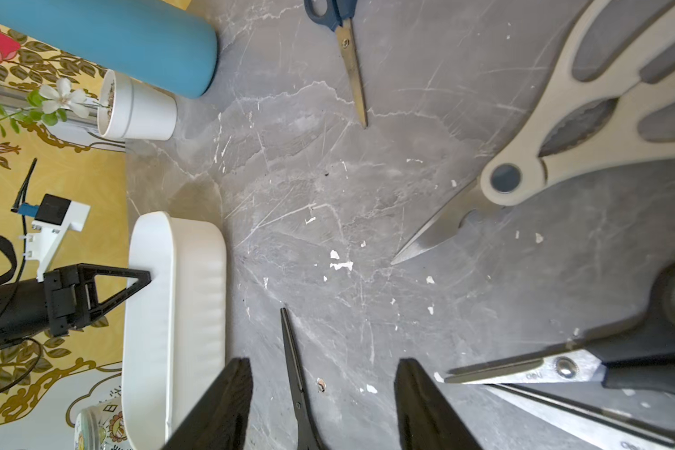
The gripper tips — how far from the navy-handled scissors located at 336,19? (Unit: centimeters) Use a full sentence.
From the end effector fingertips to the navy-handled scissors located at 336,19 it is 25.6 centimeters.

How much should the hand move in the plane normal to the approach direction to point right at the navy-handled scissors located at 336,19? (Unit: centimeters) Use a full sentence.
It's 1.4 centimeters to the right and 10.3 centimeters up in the gripper's frame.

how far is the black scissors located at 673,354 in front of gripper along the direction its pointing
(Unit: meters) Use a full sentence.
Along the tool axis, the black scissors located at 673,354 sits beyond the tool tip by 0.025 meters.

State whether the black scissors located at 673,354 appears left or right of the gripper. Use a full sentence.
The black scissors located at 673,354 lies to the gripper's right.

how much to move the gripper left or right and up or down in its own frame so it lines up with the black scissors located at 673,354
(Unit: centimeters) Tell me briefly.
Move 14.8 centimeters to the right and 2.2 centimeters down.

